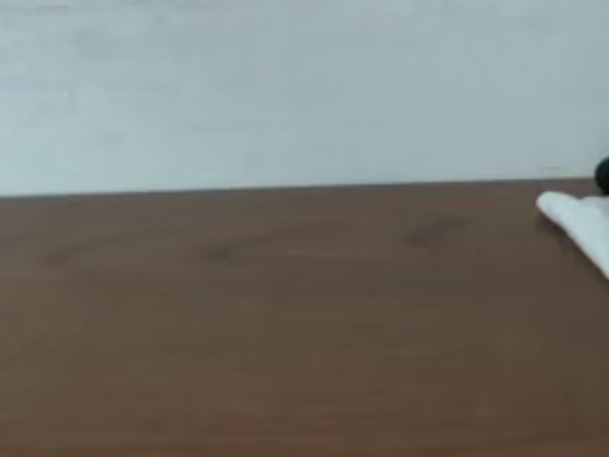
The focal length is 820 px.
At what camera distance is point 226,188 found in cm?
63.4

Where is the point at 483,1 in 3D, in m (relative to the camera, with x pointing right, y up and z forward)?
(0.121, 0.151, 0.552)

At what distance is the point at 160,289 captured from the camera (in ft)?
1.623

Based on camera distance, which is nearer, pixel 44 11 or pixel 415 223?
pixel 415 223

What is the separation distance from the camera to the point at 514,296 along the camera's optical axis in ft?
1.467

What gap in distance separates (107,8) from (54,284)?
0.199m

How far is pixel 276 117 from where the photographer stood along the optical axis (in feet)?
1.991

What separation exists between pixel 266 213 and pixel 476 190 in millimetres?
148

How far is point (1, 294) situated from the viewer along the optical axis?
0.511 m

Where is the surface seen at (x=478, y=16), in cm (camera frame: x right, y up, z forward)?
(11.9, 14.3, 55.8)

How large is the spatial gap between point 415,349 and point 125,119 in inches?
12.36

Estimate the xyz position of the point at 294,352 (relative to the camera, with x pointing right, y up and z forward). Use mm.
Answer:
(-4, -64, 422)

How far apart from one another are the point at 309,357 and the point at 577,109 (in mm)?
292

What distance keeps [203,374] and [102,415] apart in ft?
0.169

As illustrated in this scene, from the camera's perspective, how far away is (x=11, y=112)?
0.632m

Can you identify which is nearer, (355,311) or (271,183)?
(355,311)

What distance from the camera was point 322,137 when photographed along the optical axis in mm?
609

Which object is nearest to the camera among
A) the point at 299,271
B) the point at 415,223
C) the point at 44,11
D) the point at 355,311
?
the point at 355,311

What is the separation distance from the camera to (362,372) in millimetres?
400

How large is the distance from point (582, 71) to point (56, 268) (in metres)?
0.375

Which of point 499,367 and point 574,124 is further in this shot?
point 574,124

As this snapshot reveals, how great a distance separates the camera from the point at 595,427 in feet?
1.130

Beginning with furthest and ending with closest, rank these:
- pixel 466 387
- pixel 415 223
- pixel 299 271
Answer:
pixel 415 223 → pixel 299 271 → pixel 466 387
